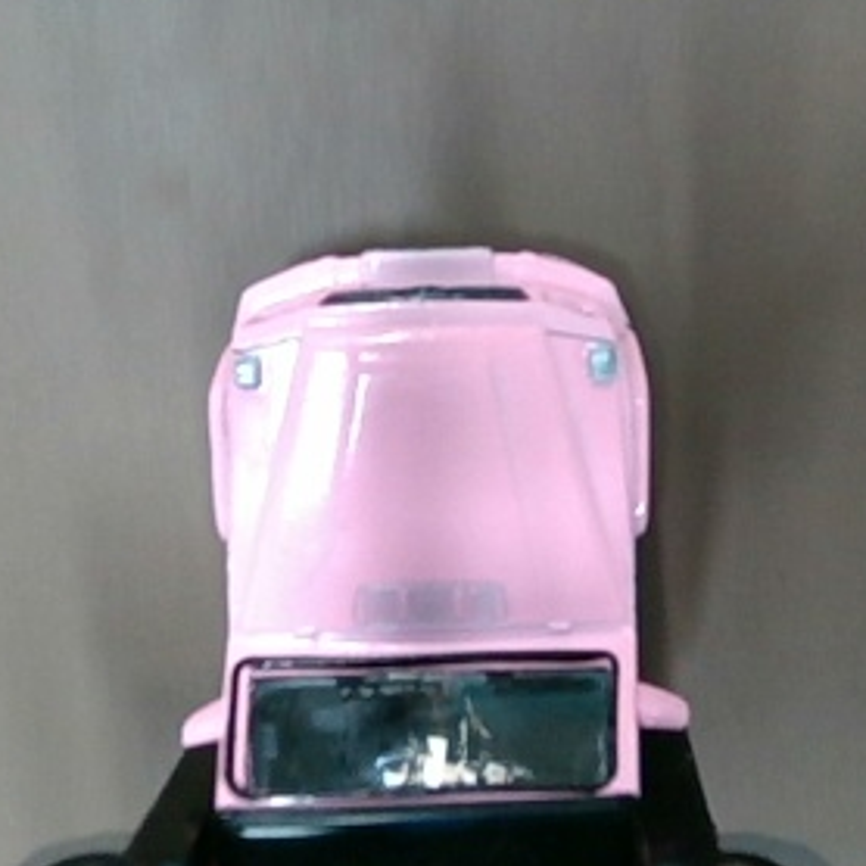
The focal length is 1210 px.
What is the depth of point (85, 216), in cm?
15.2
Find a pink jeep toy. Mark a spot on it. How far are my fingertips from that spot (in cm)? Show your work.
Where the fingertips would meet: pixel (441, 772), depth ≈ 16.4 cm
Pink jeep toy: pixel (428, 412), depth ≈ 12.5 cm
Ahead = object depth − fingertip depth = 12.5 − 16.4 = -3.9 cm
Right of the fingertips ≈ 0.1 cm
Down from the fingertips ≈ -5.2 cm
Straight-line distance = √(ahead² + right² + down²) = √((-3.9)² + 0.1² + (-5.2)²) = 6.5 cm
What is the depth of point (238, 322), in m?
0.151
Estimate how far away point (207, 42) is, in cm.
14.7
